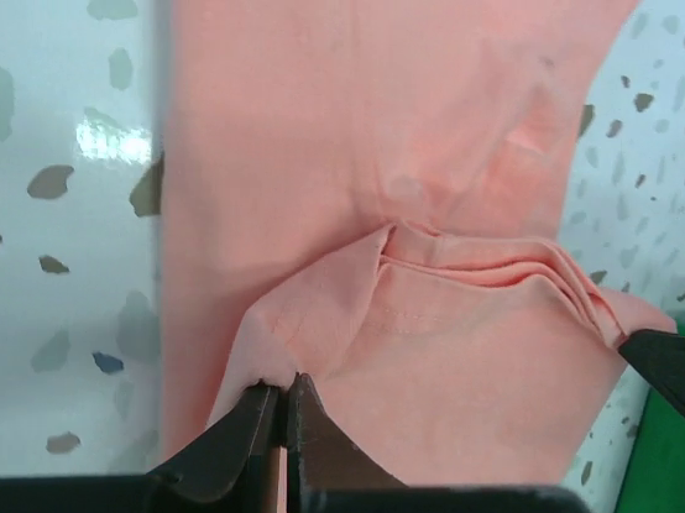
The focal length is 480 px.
Question: how far do the fingers have to go forward to get to the pink cloth at pixel x=369, y=153
Report lengths in cm. Number only.
Answer: 9.0

Question: Relative to the gripper, how far over to the left or right is the pink cloth at pixel x=369, y=153 in cm? Number only. Count right as positive.
Answer: 3.1

